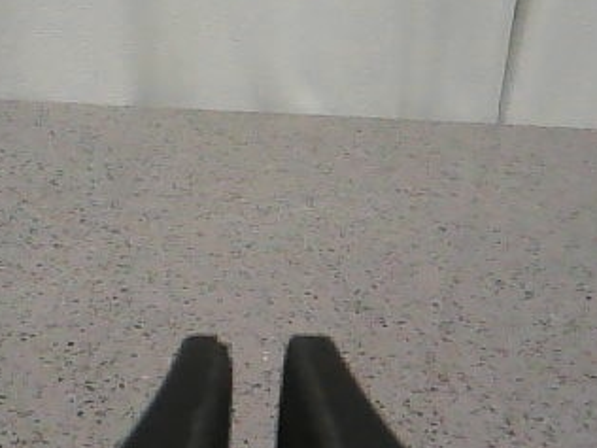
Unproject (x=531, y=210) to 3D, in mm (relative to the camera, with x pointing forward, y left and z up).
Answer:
(544, -134, 8)

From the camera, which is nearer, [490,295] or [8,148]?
[490,295]

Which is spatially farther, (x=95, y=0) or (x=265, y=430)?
(x=95, y=0)

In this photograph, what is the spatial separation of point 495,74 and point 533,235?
0.544 feet

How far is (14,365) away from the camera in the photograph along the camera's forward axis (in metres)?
0.366

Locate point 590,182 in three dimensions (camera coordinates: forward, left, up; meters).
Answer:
(0.588, -0.181, 0.026)

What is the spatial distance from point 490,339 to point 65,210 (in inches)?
8.55

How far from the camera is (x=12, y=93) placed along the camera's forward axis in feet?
1.920

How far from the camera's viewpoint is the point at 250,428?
0.355 meters

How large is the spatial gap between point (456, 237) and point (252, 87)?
0.640 ft

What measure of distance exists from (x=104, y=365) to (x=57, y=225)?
0.362 feet

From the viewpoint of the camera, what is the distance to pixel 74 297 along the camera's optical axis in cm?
41.0

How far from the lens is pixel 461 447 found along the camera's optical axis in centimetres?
36.2

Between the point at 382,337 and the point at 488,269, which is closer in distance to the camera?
the point at 382,337

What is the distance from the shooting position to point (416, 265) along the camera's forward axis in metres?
0.473

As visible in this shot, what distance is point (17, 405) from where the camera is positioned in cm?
34.8

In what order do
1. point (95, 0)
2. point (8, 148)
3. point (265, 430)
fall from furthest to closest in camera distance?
point (95, 0) > point (8, 148) > point (265, 430)

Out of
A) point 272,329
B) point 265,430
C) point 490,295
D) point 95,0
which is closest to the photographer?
point 265,430

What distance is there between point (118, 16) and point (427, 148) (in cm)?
21.6

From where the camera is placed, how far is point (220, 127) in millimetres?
588

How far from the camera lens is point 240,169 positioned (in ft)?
1.776

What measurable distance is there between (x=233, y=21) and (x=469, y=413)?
0.325m

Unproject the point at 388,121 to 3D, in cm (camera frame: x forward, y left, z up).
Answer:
(63.3, -6.1, 7.0)
